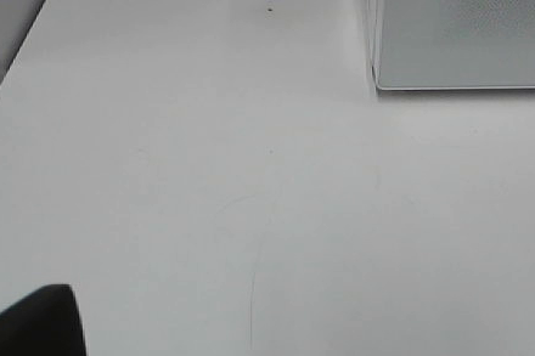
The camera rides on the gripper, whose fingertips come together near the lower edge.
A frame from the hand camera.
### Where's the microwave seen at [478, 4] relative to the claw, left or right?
right

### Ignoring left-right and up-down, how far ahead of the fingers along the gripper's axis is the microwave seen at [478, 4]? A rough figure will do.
38 centimeters

